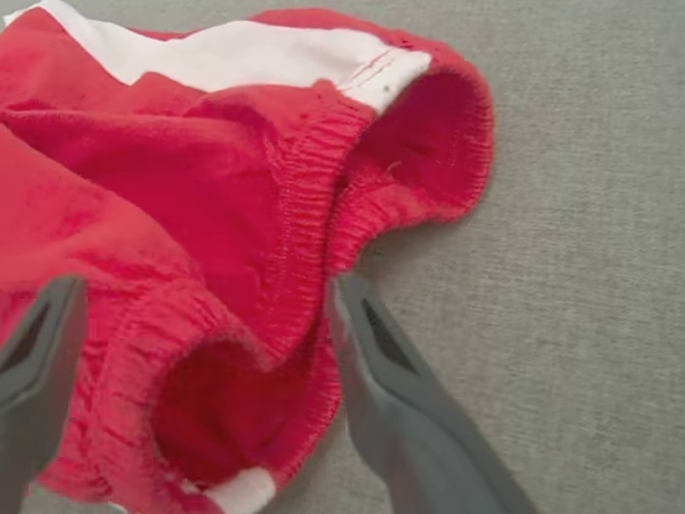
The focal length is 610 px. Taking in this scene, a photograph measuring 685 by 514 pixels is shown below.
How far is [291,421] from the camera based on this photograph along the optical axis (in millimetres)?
156

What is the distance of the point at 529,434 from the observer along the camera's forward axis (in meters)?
0.155

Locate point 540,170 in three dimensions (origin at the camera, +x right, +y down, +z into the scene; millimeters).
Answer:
(58, -26, 195)

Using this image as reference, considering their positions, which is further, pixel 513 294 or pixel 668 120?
pixel 668 120

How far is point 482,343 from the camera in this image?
0.169 m

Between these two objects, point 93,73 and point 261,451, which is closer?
point 261,451

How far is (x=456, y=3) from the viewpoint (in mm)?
256

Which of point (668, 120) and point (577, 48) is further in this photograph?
point (577, 48)

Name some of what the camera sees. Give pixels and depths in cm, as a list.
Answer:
- gathered elastic waistband (300, 193): 15.9 cm

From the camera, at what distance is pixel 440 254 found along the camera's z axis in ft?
0.610

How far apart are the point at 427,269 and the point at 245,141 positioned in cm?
6.5

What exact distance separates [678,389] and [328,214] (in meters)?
0.089

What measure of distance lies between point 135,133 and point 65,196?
0.148 ft

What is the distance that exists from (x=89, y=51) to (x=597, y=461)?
0.822 ft

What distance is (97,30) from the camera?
0.276 metres

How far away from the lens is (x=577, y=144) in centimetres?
19.7

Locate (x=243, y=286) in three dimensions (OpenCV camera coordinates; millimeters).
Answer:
(-29, 9, 176)

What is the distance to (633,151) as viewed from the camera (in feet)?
0.630
